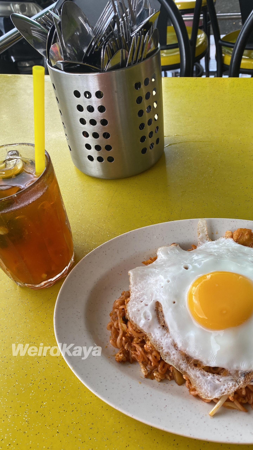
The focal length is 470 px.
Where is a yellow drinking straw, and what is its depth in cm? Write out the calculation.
Position in the image: (38, 117)
Opposite edges: (38, 66), (39, 174)
Apparent size = sqrt((39 - 38)**2 + (174 - 66)**2) = 108 px
Physical size ~ 9.9 cm
Depth = focal length * physical size / apparent size = 470 * 9.9 / 108 = 43.1 cm
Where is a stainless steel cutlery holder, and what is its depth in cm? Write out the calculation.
Position in the image: (112, 118)
Opposite edges: (106, 72), (120, 177)
Apparent size = sqrt((120 - 106)**2 + (177 - 72)**2) = 106 px
Physical size ~ 13.3 cm
Depth = focal length * physical size / apparent size = 470 * 13.3 / 106 = 59.0 cm
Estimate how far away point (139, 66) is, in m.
0.55
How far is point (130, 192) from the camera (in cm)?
63.8
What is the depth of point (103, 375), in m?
0.42
